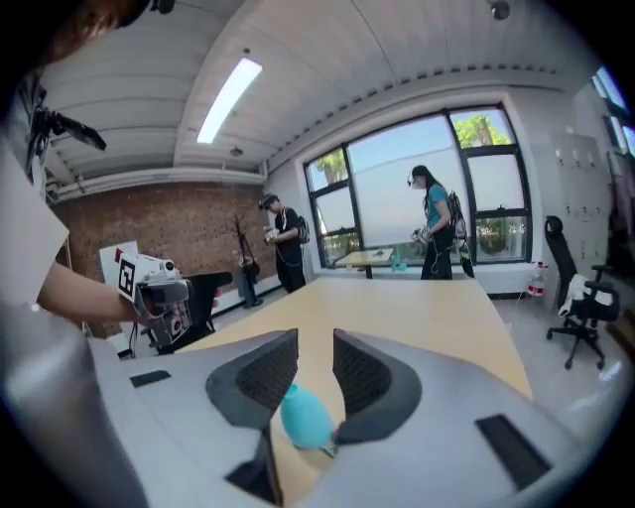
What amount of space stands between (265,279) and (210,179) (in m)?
2.33

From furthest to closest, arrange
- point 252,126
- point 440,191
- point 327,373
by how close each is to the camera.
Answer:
point 252,126
point 440,191
point 327,373

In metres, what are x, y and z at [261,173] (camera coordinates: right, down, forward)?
(-1.227, -1.808, 2.913)

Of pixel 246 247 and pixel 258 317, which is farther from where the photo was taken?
pixel 246 247

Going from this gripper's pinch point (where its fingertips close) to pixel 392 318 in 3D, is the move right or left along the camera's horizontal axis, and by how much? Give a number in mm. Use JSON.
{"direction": "right", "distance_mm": 284}

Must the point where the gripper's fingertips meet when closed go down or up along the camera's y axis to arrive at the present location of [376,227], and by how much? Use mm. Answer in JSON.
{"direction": "up", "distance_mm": 522}

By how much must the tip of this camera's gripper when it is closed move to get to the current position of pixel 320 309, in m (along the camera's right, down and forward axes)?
(0.022, 0.197, 0.574)

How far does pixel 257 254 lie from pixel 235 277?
2.216ft

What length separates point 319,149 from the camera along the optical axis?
231.8 centimetres

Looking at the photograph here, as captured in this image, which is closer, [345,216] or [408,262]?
[408,262]

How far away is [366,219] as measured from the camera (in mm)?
2428

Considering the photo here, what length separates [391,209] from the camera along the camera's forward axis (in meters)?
2.15

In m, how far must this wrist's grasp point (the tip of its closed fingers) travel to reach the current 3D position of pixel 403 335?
0.45

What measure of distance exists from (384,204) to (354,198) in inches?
19.44

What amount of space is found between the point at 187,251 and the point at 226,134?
1.99m

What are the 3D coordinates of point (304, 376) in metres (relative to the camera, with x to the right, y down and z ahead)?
(-0.036, 0.322, 0.336)

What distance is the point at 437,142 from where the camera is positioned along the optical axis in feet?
4.77

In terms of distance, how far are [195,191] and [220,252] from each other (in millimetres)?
1215

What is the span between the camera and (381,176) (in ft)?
6.87

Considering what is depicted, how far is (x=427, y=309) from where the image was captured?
489 millimetres

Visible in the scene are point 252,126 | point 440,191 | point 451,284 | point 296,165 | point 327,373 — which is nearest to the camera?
point 327,373

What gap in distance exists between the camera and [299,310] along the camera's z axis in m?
0.70

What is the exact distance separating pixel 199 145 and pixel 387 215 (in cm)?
320.4

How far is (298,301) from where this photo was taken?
799 millimetres

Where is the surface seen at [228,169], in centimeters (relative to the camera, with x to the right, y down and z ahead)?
(-185.2, -180.9, 259.5)

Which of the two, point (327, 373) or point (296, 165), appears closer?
point (327, 373)

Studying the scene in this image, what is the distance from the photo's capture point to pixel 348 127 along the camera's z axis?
1821 millimetres
